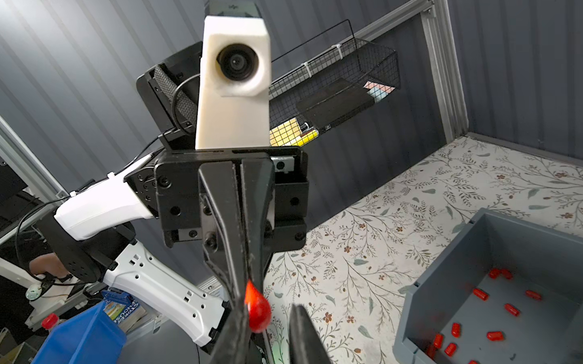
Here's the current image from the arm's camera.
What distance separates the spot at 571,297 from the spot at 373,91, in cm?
I'd say 44.1 centimetres.
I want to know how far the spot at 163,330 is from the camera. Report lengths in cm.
Depth: 72.4 centimetres.
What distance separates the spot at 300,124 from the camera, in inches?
It's roughly 23.8 inches from the lens.
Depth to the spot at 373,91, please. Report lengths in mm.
I'd say 606 millimetres.
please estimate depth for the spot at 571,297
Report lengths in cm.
Around 42.7 centimetres.
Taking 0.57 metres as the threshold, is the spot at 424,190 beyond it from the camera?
yep
